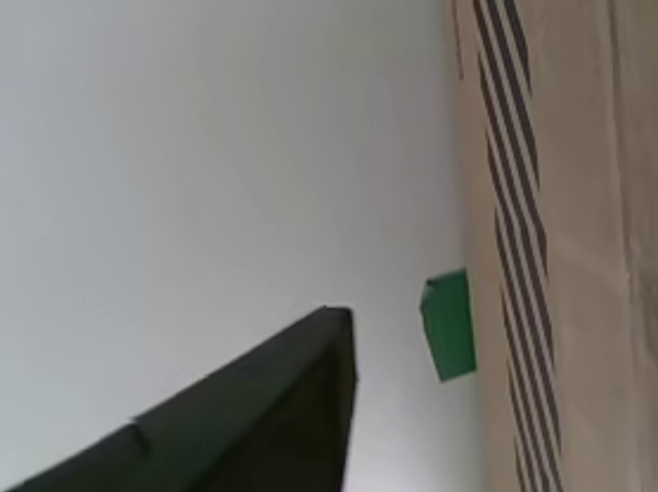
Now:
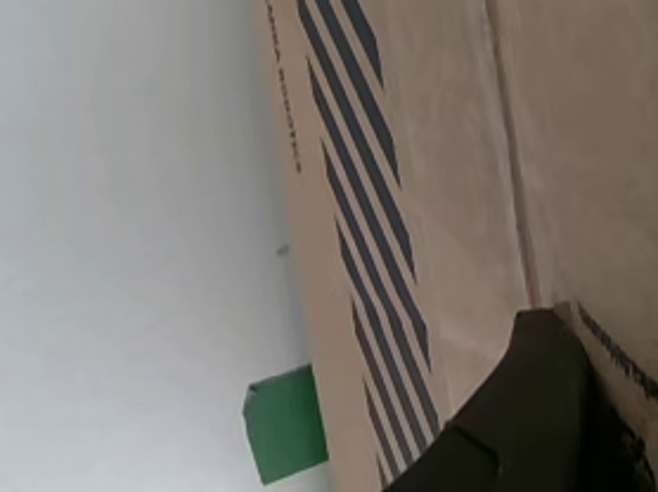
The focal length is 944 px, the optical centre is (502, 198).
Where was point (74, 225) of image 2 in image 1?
hidden
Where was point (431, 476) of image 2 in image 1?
on the gripper
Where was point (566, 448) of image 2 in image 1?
on the gripper
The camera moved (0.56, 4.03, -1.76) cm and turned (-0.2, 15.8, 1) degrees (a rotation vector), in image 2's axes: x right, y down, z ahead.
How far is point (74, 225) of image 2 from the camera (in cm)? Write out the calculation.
Match in image 1: hidden, so can't triangulate
Estimated depth: about 21.9 cm
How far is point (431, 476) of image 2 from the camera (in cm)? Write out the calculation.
Match in image 1: it moves with the camera, so can't triangulate
Estimated depth: about 6.6 cm
